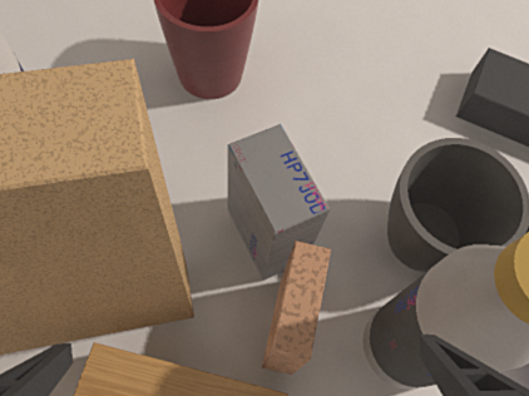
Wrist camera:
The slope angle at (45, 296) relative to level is 90°.
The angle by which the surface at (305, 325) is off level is 0°.
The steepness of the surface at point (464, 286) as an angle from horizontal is 70°.
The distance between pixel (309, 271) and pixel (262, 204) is 0.04 m.
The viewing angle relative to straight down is 24°.
